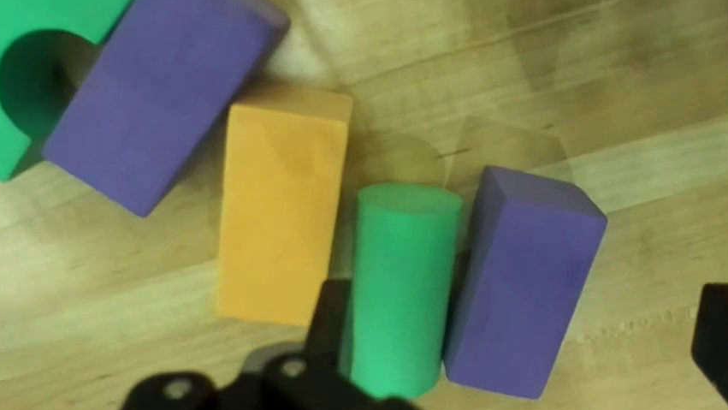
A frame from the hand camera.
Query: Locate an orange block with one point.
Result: x=281, y=214
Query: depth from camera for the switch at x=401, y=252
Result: I can't tell, because I don't see any switch.
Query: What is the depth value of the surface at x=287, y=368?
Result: 0.112 m
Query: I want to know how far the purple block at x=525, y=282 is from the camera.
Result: 0.206 m
